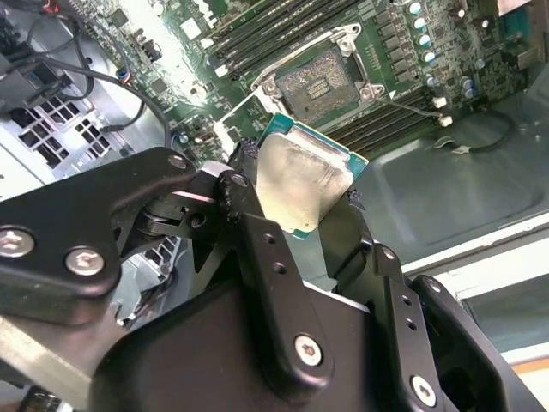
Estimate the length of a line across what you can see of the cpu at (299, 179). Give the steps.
Physical size ≈ 4.1 cm
Edge pixels: (256, 154), (336, 201)
Size in the image = √((336 - 256)² + (201 - 154)²) = 93 px
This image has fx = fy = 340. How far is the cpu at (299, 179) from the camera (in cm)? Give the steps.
Distance = focal length × physical size / size in the image = 340 × 4.1 / 93 = 15.0 cm
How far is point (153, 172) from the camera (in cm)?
9.4
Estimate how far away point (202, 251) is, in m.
0.11
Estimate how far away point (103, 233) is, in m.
0.07
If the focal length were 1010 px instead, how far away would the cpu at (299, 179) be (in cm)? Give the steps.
Distance = focal length × physical size / size in the image = 1010 × 4.1 / 93 = 44.5 cm
